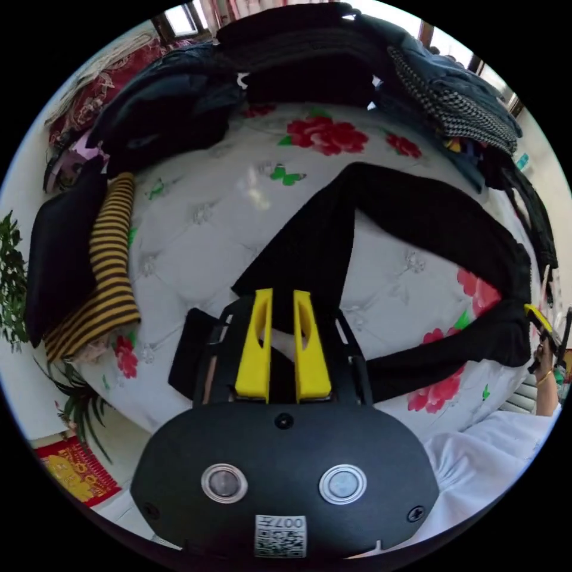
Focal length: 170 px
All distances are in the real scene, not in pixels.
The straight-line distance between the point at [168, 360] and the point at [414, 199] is sixteen inches.
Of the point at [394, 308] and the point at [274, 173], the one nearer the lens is the point at [394, 308].
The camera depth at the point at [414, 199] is seven inches.
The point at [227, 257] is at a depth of seven inches.
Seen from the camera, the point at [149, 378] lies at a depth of seven inches.
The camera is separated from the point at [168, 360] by seven inches.
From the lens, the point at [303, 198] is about seven inches away.
